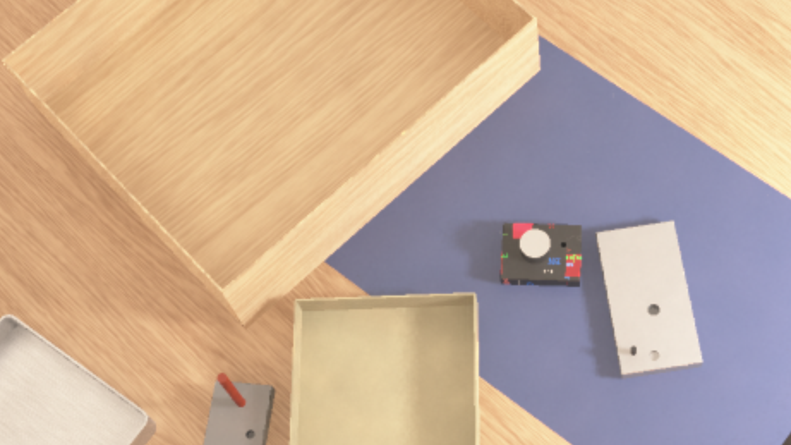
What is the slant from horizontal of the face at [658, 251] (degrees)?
0
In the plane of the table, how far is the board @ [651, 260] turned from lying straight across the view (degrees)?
83
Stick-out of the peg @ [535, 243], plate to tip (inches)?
0.5
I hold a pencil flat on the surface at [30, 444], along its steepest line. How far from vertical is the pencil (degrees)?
90
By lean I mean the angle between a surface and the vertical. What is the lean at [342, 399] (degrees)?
90
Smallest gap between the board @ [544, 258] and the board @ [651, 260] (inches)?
0.4
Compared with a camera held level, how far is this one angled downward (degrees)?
66
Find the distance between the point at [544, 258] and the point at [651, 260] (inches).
3.3
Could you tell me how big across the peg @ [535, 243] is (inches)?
0.9
